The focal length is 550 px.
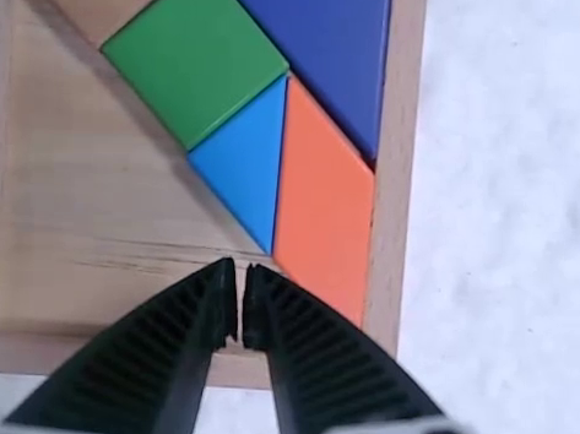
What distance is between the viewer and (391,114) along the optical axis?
14.4cm

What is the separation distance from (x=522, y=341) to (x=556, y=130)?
0.059 meters

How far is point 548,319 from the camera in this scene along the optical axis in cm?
15.8

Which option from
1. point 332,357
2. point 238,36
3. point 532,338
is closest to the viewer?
point 332,357

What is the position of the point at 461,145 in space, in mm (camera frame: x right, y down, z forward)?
(47, -20, 154)

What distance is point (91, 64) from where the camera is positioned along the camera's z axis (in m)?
0.145

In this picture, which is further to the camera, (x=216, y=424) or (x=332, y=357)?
(x=216, y=424)

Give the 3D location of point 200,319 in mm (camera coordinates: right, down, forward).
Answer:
(-18, 20, 108)

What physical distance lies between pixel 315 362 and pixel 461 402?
3.06 inches

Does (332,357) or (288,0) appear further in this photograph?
(288,0)

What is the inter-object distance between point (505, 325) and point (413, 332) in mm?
25

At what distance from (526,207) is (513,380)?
0.048 metres

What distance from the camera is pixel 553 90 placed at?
155 millimetres

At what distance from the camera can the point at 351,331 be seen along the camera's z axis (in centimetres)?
10.7

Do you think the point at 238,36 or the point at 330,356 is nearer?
the point at 330,356

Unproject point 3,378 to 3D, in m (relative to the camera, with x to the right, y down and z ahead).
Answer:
(-0.078, 0.044, 0.149)

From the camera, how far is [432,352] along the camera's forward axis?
0.157 metres

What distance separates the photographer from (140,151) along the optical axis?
0.481 feet

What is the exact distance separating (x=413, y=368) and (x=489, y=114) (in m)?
0.073

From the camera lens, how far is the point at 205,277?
0.122 m

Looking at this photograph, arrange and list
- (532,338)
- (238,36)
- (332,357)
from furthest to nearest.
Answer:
(532,338)
(238,36)
(332,357)

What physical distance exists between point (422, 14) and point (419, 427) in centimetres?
10.4

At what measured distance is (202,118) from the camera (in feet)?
0.455
